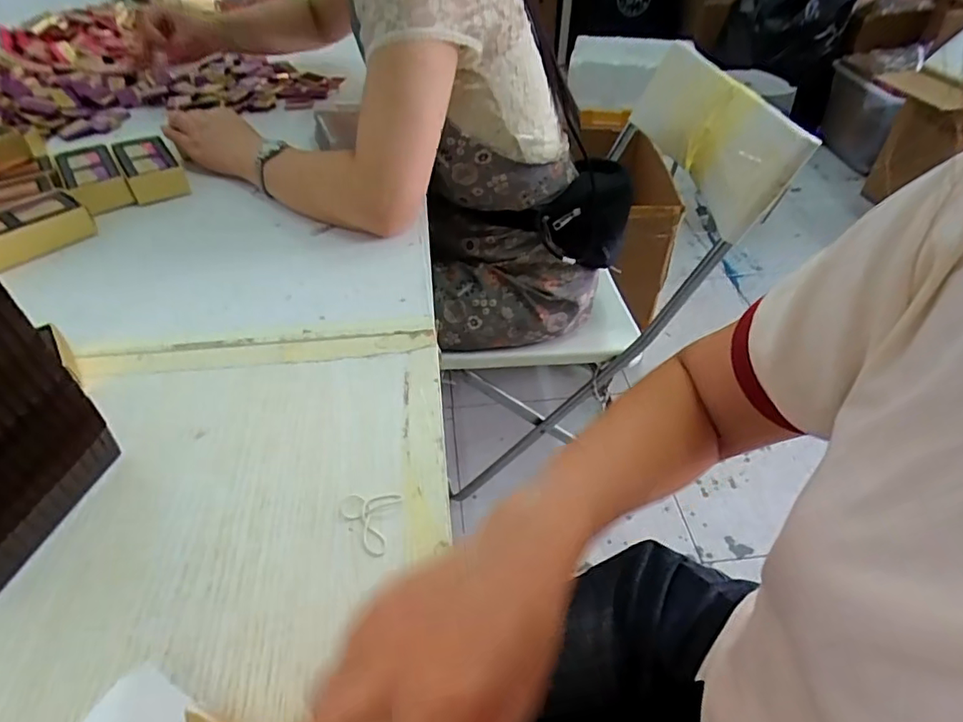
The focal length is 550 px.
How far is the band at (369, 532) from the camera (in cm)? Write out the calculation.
Opposite edges: (374, 495), (374, 557)
True size: about 3.6 cm
Apparent size = 557 - 495 = 62 px
Distance from the camera = focal length * true size / apparent size = 550 * 3.6 / 62 = 31.9 cm
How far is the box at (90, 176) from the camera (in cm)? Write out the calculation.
Opposite edges: (77, 148), (108, 212)
True size: about 7.9 cm
Apparent size = sqrt((108 - 77)^2 + (212 - 148)^2) = 71 px
Distance from the camera = focal length * true size / apparent size = 550 * 7.9 / 71 = 61.2 cm
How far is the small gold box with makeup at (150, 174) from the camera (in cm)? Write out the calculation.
Opposite edges: (138, 138), (166, 200)
True size: about 7.9 cm
Apparent size = sqrt((166 - 138)^2 + (200 - 138)^2) = 68 px
Distance from the camera = focal length * true size / apparent size = 550 * 7.9 / 68 = 63.9 cm
